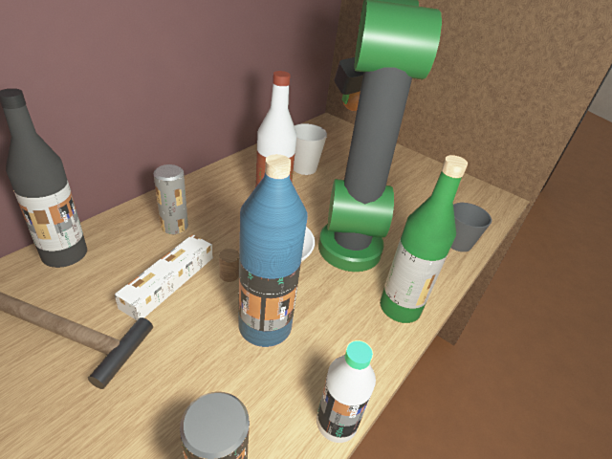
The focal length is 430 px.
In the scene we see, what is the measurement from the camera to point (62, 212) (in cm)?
69.2

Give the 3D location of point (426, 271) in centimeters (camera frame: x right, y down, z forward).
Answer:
(18.5, 6.4, 65.5)

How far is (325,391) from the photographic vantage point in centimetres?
52.8

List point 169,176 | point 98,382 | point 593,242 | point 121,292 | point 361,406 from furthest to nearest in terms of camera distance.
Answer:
point 593,242
point 169,176
point 121,292
point 98,382
point 361,406

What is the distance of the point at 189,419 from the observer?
1.507 feet

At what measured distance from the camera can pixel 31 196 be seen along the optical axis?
0.650 metres

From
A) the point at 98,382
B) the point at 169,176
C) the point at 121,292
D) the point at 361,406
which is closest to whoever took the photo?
the point at 361,406

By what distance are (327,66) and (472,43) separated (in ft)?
1.380

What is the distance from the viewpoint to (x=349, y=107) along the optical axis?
3.602 feet

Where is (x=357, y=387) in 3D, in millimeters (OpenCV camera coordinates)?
(59, 183, 491)

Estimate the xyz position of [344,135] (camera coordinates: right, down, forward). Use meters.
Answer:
(0.115, -0.279, 1.261)

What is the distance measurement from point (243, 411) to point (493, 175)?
3.029 ft

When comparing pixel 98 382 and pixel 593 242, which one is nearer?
pixel 98 382

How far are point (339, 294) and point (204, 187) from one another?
0.419 metres

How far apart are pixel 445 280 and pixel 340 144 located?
541 millimetres

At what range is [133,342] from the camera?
2.045ft

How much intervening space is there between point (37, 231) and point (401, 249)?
0.589m

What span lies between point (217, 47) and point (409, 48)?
1.564 feet

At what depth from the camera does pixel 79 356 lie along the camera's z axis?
622 mm

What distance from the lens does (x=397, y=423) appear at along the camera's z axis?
1237 mm

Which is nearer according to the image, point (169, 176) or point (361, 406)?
point (361, 406)

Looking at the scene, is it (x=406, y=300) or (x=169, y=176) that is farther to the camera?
(x=169, y=176)

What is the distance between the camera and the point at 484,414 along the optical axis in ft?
4.227
